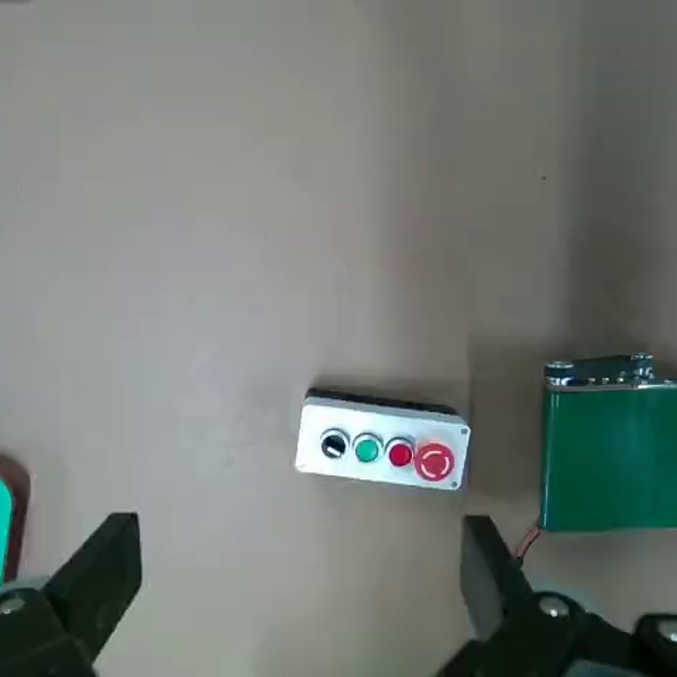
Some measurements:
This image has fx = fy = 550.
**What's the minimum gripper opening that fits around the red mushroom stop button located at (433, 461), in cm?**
about 3.7 centimetres

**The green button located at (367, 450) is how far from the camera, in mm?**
about 542 millimetres

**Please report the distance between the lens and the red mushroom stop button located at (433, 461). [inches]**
about 21.0 inches

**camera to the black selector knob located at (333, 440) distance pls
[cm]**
about 54.2 centimetres

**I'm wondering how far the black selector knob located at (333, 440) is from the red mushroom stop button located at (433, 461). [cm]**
about 10.0 centimetres

